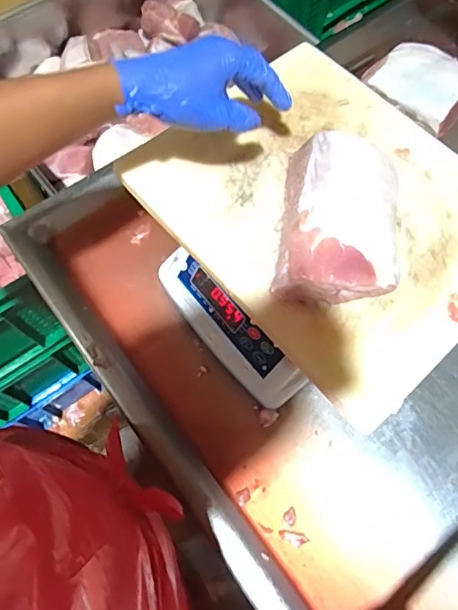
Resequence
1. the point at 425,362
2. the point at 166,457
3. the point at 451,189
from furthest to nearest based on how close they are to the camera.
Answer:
1. the point at 166,457
2. the point at 451,189
3. the point at 425,362

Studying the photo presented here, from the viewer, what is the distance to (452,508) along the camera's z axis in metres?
0.577

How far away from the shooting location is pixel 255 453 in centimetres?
59.6

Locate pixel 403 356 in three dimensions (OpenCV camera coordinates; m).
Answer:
(0.163, 0.048, 0.453)

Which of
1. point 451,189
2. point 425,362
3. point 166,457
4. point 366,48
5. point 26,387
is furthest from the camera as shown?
point 26,387

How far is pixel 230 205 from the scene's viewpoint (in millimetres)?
514

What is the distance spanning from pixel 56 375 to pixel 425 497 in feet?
2.890

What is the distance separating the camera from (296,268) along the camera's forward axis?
42.7 centimetres

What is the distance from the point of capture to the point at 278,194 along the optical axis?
517mm

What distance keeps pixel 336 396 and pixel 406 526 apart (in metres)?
0.242

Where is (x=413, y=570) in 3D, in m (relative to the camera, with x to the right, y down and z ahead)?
(0.206, 0.296, 0.554)

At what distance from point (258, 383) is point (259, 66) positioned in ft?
1.104

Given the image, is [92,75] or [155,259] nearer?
[92,75]

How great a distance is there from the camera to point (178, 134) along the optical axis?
544 millimetres

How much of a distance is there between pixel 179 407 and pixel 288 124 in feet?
1.206

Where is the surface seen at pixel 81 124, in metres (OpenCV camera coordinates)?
(-0.117, -0.143, 0.381)

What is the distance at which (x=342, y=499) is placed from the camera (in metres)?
0.578

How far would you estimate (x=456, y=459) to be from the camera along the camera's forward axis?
0.593 m

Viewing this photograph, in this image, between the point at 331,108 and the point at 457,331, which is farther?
the point at 331,108

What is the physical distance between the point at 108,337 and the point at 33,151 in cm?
31.2

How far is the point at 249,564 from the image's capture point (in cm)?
52.4

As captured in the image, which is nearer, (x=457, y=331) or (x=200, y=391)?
(x=457, y=331)

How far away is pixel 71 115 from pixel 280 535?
0.485 metres
